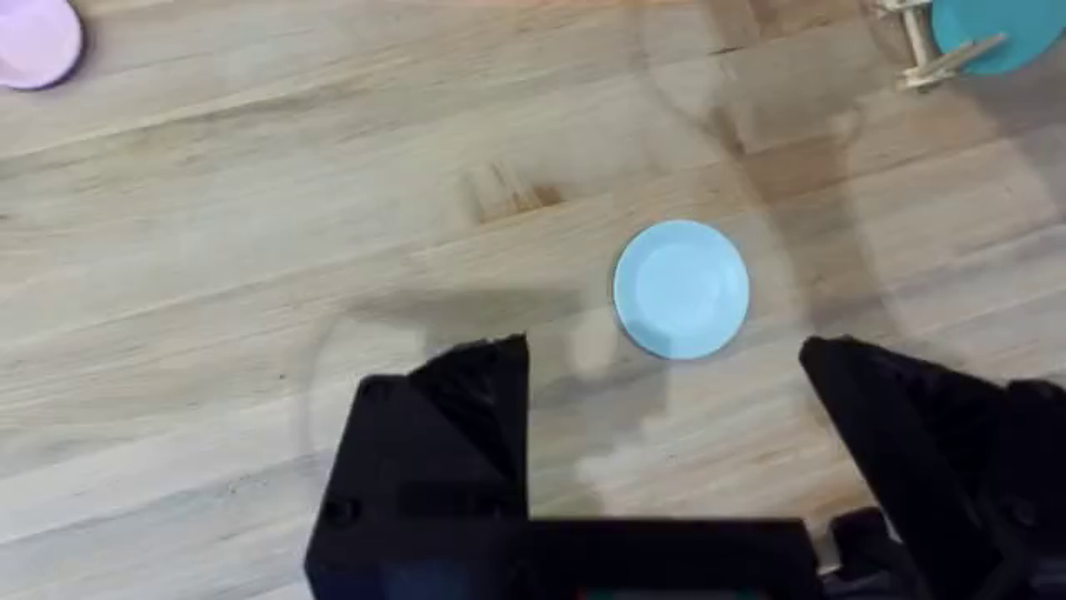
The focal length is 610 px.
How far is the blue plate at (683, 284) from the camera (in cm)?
50.3
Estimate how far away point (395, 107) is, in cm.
48.7
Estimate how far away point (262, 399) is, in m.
0.467
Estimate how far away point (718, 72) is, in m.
0.519
